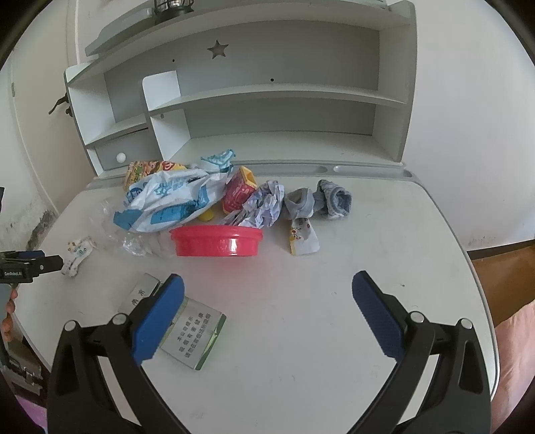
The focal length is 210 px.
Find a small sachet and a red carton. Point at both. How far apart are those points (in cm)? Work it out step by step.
Small sachet: at (303, 238), depth ≈ 21.0 cm
Red carton: at (238, 194), depth ≈ 23.6 cm
Offset across the image ≈ 8.5 cm
Depth offset = 23.6 - 21.0 = 2.6 cm
Distance = √(offset across the image² + depth offset²) = √(8.5² + 2.6²) = 8.9 cm
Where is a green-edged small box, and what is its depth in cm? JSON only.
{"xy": [197, 334], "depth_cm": 14.2}
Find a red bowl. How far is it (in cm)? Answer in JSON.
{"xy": [216, 244], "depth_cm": 14.5}
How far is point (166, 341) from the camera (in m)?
0.136
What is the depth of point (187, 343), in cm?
13.6
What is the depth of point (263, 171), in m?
0.333
